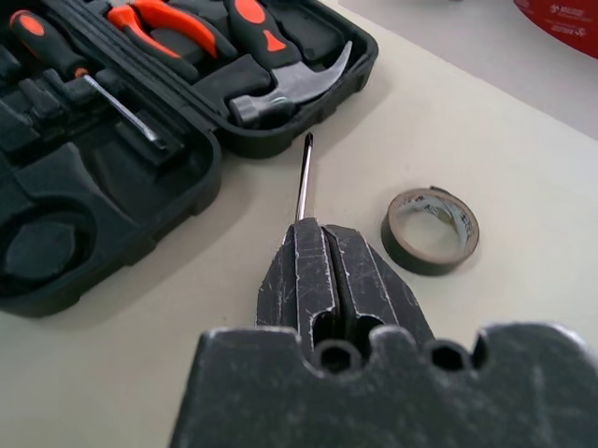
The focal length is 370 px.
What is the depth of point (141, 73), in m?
0.236
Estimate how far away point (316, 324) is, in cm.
6.3
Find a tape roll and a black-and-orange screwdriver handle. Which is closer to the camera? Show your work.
Tape roll: pixel (434, 201), depth ≈ 20.9 cm
Black-and-orange screwdriver handle: pixel (254, 27), depth ≈ 26.7 cm
Comparison: 20.9 < 26.7
Closer: tape roll
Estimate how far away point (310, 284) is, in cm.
6.8
